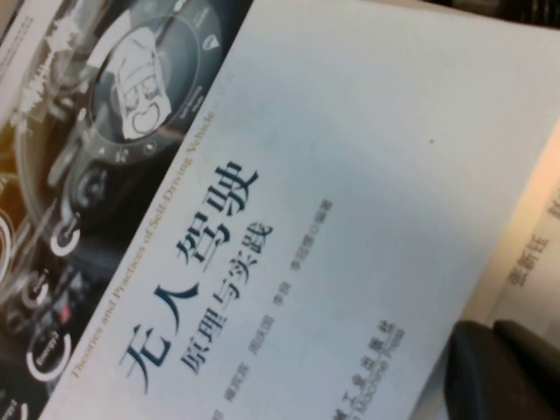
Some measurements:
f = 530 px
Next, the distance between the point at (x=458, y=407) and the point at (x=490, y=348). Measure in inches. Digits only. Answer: 0.6
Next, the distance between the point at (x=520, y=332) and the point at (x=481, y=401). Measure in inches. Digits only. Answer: 1.1
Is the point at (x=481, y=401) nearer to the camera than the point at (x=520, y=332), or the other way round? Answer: point at (x=481, y=401)
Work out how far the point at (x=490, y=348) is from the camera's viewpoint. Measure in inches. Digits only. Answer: 4.0
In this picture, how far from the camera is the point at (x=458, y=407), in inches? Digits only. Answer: 4.3
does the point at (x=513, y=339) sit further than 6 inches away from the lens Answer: No.
